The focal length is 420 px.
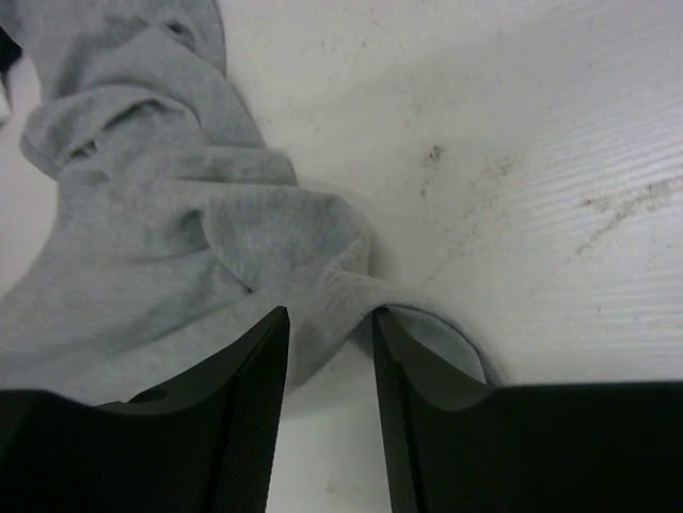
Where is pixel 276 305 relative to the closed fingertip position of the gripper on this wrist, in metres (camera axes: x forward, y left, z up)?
(0.075, 0.030, -0.005)

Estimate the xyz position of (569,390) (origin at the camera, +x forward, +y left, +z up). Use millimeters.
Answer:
(33, -18, -10)

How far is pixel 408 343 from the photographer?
0.106 m

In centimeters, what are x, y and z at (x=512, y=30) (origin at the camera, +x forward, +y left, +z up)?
(18.1, -7.4, 10.0)

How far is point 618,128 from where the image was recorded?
0.159m

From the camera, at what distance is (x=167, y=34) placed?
10.98 inches

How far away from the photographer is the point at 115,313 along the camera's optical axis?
27.7 cm

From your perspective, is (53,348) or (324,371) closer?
(324,371)

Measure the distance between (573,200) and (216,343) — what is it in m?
0.197

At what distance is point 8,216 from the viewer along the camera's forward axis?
0.430 m

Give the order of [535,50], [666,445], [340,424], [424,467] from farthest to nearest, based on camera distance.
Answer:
1. [340,424]
2. [535,50]
3. [424,467]
4. [666,445]

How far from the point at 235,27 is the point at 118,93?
0.322ft

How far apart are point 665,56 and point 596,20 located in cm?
3.0

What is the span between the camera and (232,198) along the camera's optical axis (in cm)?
23.0

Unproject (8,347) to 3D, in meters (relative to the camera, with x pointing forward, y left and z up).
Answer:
(0.315, 0.255, -0.066)

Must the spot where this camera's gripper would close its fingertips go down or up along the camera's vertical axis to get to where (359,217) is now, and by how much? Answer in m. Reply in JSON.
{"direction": "up", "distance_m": 0.040}

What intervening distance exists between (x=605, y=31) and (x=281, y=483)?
261 mm

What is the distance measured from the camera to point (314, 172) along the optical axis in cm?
23.1

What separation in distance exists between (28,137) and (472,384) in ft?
1.310

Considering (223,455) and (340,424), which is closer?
(223,455)

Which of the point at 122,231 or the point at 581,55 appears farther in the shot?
the point at 122,231

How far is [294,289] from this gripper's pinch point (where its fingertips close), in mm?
74

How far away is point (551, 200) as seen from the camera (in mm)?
169

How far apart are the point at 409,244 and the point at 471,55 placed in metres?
0.091

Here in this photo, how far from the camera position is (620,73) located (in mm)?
160

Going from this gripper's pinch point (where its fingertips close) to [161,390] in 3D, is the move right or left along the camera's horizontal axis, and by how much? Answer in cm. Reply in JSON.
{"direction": "left", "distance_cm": 3.0}

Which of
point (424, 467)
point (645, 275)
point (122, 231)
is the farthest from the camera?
point (122, 231)
